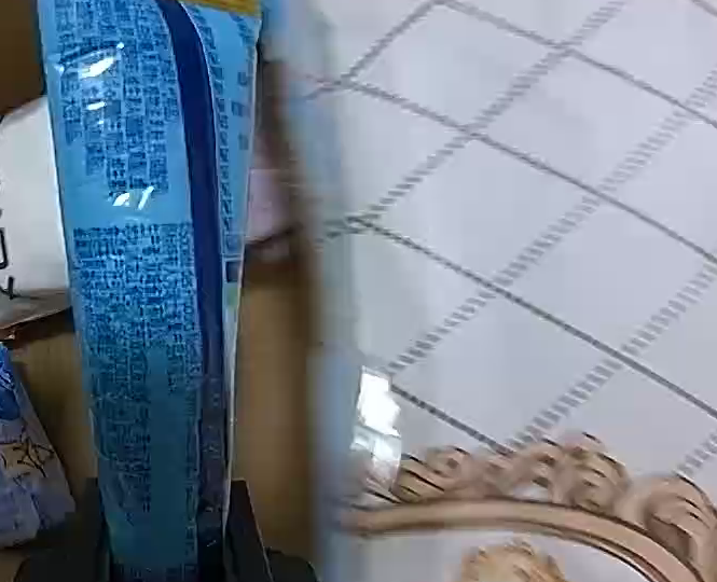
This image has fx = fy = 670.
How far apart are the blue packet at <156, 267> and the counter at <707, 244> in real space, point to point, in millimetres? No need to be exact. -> 265 millimeters
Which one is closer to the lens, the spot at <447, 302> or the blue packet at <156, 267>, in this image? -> the blue packet at <156, 267>
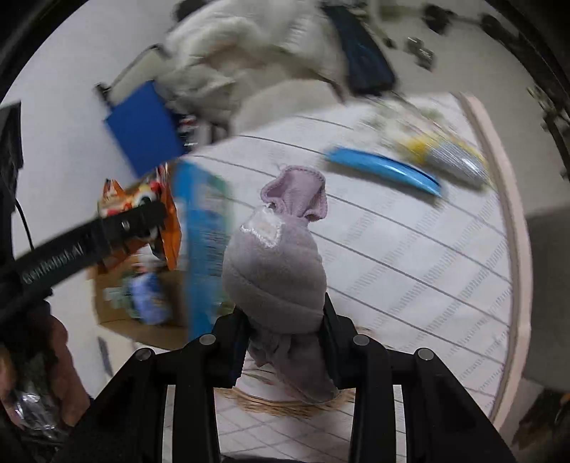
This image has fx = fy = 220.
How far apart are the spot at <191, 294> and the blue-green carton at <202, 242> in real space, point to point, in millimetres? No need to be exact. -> 69 millimeters
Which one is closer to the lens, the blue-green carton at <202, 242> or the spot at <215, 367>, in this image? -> the spot at <215, 367>
